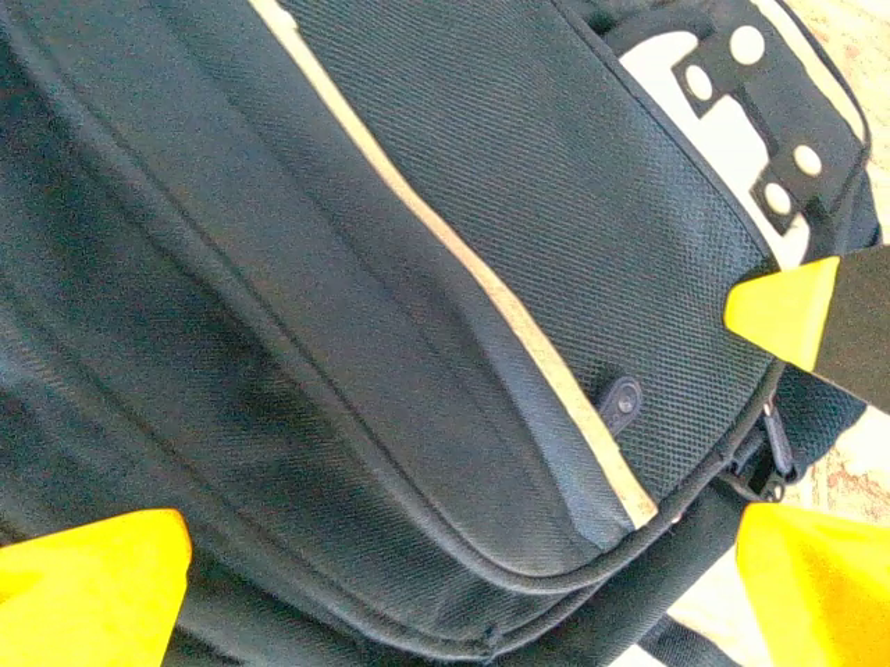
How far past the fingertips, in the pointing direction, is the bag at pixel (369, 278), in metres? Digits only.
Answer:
0.061
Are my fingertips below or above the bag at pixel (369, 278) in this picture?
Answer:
below
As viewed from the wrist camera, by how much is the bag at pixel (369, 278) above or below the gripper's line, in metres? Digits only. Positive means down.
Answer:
-0.025
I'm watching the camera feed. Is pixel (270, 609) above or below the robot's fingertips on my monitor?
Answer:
below
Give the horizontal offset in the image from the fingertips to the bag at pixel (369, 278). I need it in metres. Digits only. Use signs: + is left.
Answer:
0.023
